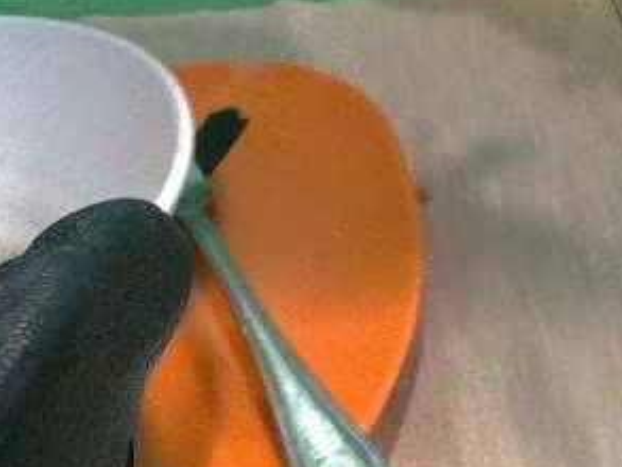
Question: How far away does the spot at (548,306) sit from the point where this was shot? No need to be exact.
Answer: 267 millimeters

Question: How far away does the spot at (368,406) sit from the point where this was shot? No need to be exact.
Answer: 220 millimeters

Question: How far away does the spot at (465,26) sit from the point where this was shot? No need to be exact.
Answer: 396 millimeters

